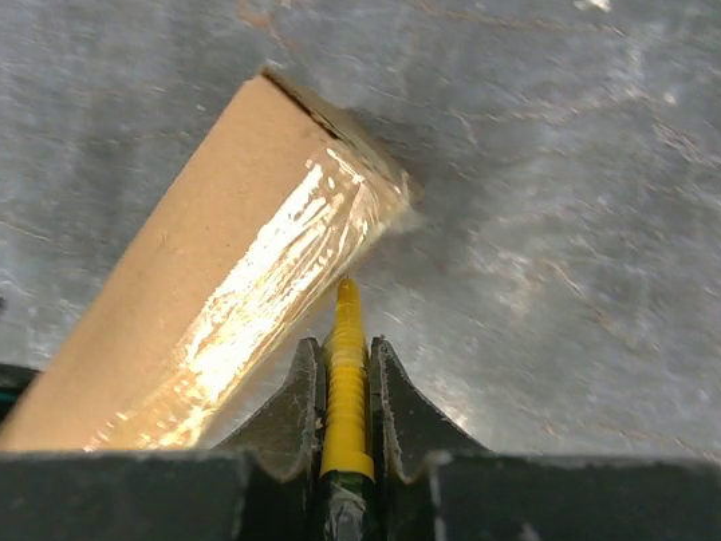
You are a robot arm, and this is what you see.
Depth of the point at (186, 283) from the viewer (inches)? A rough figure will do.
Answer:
approximately 6 inches
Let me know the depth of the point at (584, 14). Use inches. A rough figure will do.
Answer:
approximately 8 inches
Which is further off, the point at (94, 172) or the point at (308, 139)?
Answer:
the point at (94, 172)
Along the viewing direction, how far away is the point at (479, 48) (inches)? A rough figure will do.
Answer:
approximately 8 inches
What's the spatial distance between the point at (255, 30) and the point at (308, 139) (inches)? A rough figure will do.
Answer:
approximately 5 inches
